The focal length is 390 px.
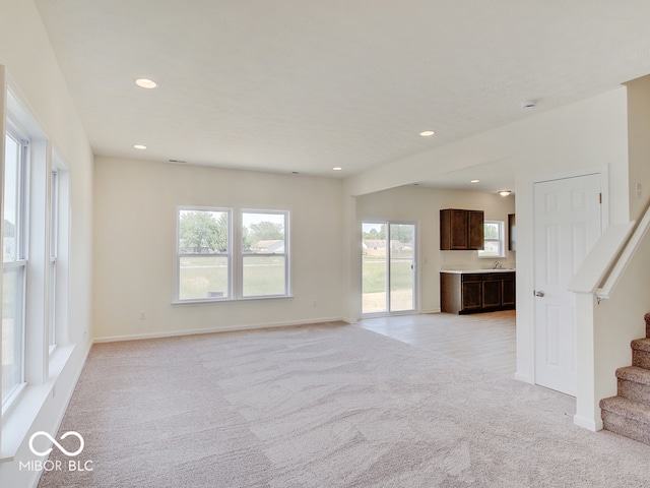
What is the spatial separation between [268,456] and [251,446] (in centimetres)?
19

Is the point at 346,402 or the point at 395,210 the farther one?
the point at 395,210

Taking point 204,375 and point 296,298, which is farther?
point 296,298

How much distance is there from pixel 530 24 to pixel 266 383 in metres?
3.55

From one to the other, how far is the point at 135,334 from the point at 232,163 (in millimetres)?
2917

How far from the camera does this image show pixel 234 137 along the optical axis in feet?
15.1

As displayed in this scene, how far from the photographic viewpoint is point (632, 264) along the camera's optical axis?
3.11m

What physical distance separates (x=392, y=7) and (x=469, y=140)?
2.77 metres

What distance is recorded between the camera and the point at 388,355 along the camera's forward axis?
16.0ft

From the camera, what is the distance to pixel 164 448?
261cm

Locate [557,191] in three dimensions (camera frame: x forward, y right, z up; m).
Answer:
(3.68, 2.17, 0.49)

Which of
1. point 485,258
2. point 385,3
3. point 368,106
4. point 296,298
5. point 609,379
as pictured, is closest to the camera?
point 385,3

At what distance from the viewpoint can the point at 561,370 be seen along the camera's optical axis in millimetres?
3619

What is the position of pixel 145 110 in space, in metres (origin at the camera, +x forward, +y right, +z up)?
(3.75, -1.71, 1.28)

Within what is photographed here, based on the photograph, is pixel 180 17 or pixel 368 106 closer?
pixel 180 17

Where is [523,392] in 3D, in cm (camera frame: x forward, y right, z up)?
(362, 183, -137)

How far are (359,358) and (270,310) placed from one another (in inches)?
94.2

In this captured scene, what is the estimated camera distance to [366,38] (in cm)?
247

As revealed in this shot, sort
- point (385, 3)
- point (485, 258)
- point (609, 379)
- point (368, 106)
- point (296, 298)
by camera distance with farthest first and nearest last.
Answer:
point (485, 258), point (296, 298), point (368, 106), point (609, 379), point (385, 3)

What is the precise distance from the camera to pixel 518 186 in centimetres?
404

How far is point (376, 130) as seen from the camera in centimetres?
437

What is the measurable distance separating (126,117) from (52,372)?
2.47 metres

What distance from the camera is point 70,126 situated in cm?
352
